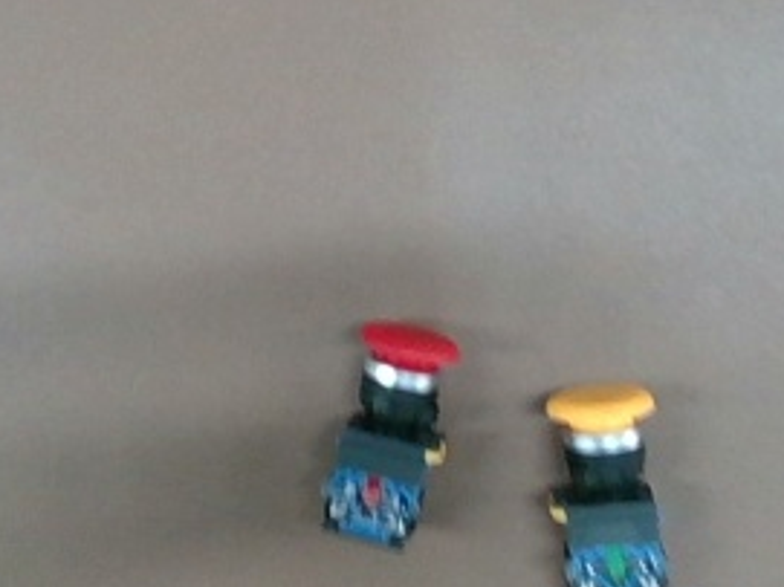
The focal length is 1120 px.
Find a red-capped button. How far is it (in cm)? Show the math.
Location: (409, 348)
Endpoints: (364, 339), (458, 355)
Span in the image = √((458 − 364)² + (355 − 339)²) = 95 px
Physical span ≈ 3.5 cm
Depth = focal length × physical span ÷ span in the image = 1120 × 3.5 ÷ 95 = 41.3 cm
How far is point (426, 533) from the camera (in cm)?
43.6
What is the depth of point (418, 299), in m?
0.44
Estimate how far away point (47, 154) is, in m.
0.46
